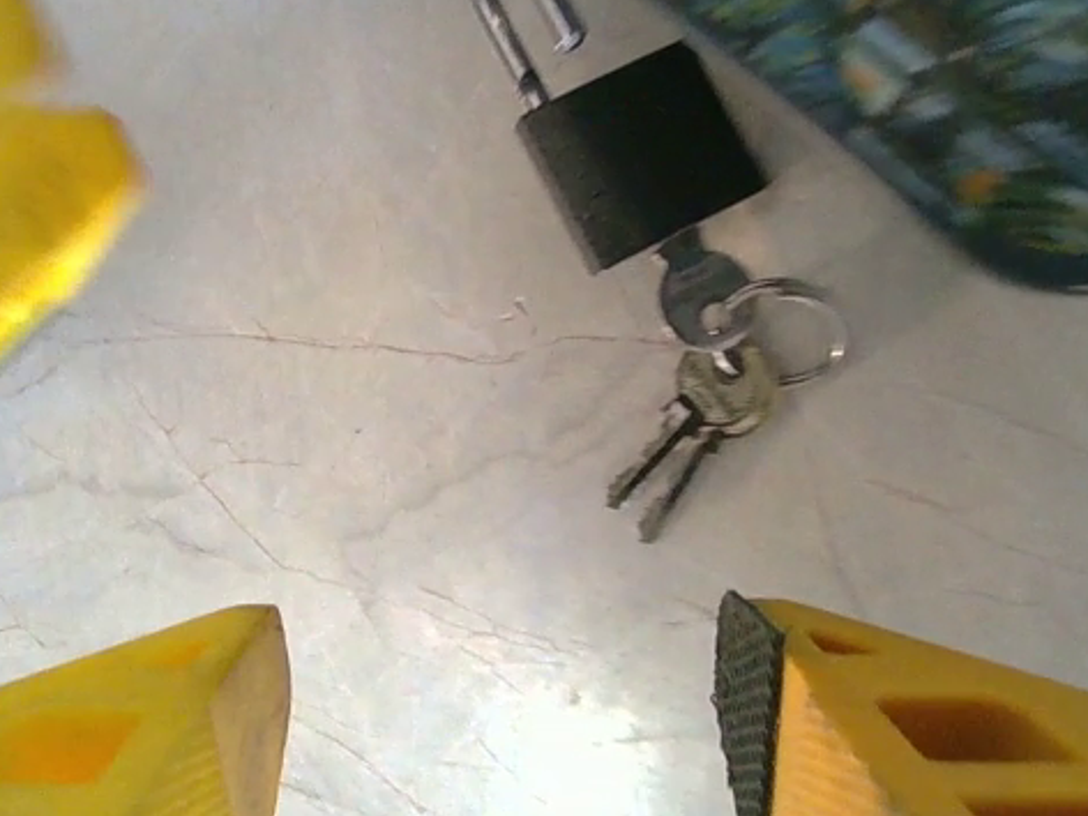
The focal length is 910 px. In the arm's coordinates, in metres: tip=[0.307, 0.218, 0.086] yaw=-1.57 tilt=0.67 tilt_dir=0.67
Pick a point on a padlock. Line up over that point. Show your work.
Padlock: pixel (641, 157)
Where the gripper would land: (688, 529)
Offset right in the picture ≈ 0.001 m
Offset up in the picture ≈ 0.061 m
Picture right, in the arm's axes = (cos(yaw), sin(yaw)) = (cos(-1.57), sin(-1.57)) = (0.001, -1.000)
Picture up, in the arm's axes = (-sin(yaw), cos(yaw)) = (1.000, 0.001)
Move = offset right × picture right + offset up × picture up = 0.001 × (0.001, -1.000) + 0.061 × (1.000, 0.001) = (0.061, -0.001) m
Goal = tip + move = (0.307, 0.218) + (0.061, -0.001) = (0.368, 0.217) m
Distance to move = √(0.061² + (-0.001)²) = 0.061 m
Lined up before moving (within 0.02 m)? 0.061 ≥ 0.02, so no
